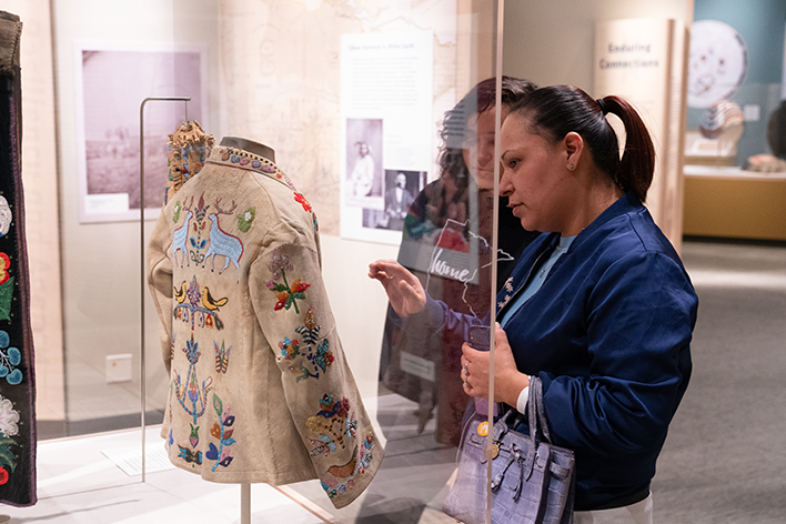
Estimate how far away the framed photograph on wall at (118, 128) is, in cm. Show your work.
Endpoints: (136, 45), (136, 220)
Physical size ~ 36.4 cm
Apparent size = 220 - 45 = 175 px
Focal length ~ 910 px
Distance from the camera = focal length * physical size / apparent size = 910 * 36.4 / 175 = 189.3 cm
